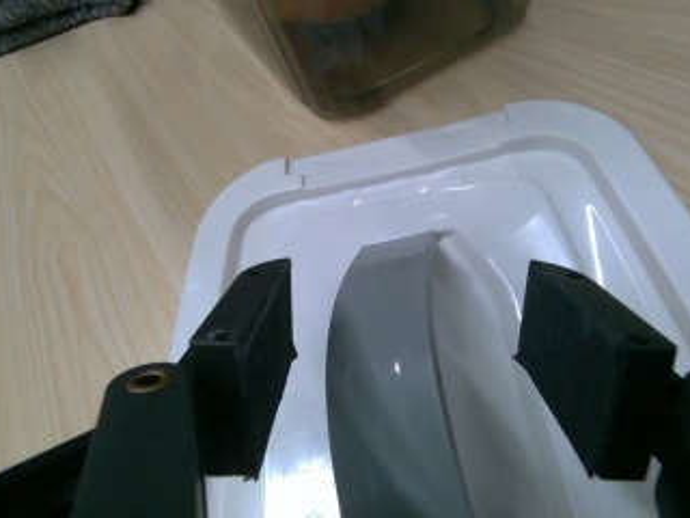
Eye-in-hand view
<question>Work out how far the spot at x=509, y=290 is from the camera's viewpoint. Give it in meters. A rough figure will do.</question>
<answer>Estimated at 0.15 meters.</answer>
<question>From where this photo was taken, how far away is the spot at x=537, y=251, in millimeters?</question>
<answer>158 millimeters, roughly.</answer>
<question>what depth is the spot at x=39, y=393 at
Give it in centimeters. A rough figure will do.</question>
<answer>That's 18 centimeters.</answer>
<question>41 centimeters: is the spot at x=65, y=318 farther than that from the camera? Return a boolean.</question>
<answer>False</answer>
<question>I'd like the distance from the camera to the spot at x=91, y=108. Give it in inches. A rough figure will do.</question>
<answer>12 inches or so.</answer>
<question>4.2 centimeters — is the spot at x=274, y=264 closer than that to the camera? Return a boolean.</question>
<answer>False</answer>
